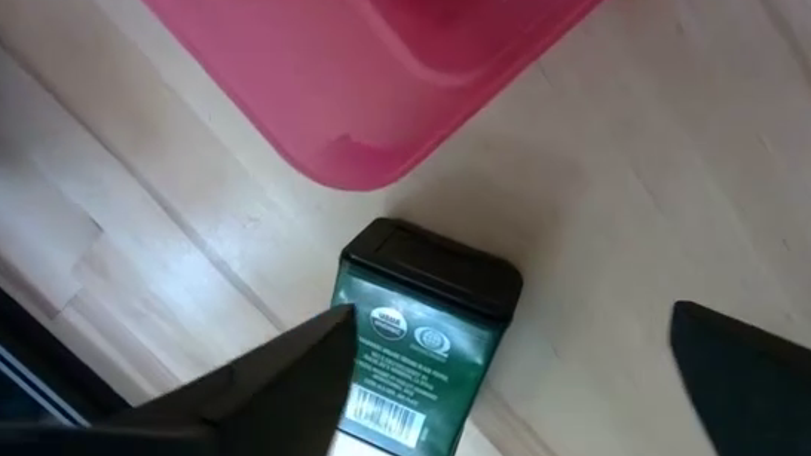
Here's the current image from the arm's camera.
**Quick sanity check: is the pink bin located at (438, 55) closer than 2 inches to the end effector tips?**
Nope

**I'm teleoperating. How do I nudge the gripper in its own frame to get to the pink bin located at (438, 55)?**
0.8 inches left, 2.3 inches up and 2.2 inches forward

